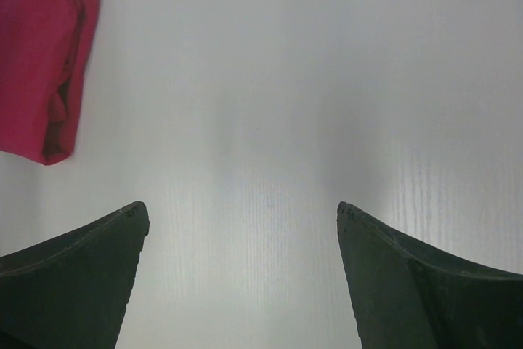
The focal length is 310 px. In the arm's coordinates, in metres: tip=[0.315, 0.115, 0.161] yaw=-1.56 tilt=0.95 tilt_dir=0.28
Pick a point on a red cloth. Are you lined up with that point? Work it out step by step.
Red cloth: at (26, 38)
Going straight down, the gripper lands at: (301, 195)
Gap right in the picture ≈ -0.325 m
Gap up in the picture ≈ 0.189 m
Picture right, in the arm's axes = (cos(yaw), sin(yaw)) = (cos(-1.56), sin(-1.56)) = (0.011, -1.000)
Picture up, in the arm's axes = (-sin(yaw), cos(yaw)) = (1.000, 0.011)
Move = gap right × picture right + gap up × picture up = -0.325 × (0.011, -1.000) + 0.189 × (1.000, 0.011) = (0.185, 0.327) m
Target = tip + move = (0.315, 0.115) + (0.185, 0.327) = (0.500, 0.442) m
Distance to move = √(0.185² + 0.327²) = 0.376 m
Lined up (within 0.02 m)? 0.376 ≥ 0.02, so no
